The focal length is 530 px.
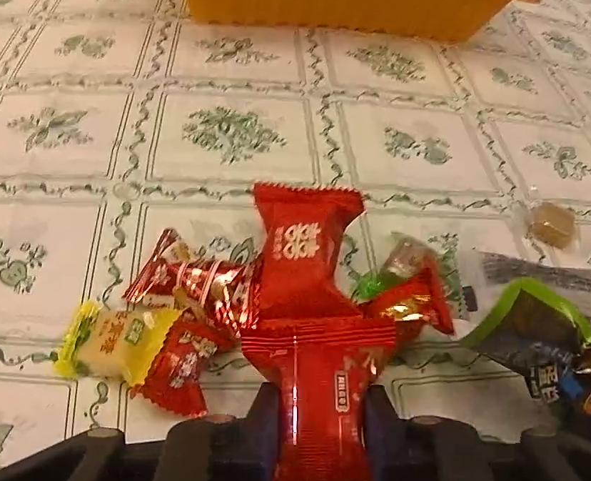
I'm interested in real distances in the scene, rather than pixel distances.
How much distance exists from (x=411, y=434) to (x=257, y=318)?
0.328 feet

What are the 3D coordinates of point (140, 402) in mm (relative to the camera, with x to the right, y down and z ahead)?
(-55, 57, 178)

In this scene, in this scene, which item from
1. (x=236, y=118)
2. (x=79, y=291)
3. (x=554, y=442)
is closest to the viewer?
(x=554, y=442)

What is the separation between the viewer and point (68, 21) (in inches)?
13.05

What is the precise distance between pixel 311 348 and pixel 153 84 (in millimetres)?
201

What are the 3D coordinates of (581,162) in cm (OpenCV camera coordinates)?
(18.3, -5.2, 30.7)

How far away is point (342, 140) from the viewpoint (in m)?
0.28

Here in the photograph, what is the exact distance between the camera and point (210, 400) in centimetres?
18.2

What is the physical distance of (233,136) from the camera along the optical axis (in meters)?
0.27

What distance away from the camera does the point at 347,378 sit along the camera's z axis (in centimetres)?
15.0

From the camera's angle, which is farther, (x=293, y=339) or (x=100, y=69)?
(x=100, y=69)

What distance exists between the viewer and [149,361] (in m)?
0.17

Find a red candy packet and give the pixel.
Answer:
[323,423]

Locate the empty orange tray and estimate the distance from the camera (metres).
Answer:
(339, 1), 0.334 metres

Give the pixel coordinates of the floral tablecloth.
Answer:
[69, 131]

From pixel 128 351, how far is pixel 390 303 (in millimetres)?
94

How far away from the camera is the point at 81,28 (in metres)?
0.33

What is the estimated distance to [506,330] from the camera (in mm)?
165

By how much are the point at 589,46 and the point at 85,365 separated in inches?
19.70

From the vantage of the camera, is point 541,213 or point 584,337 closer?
point 584,337
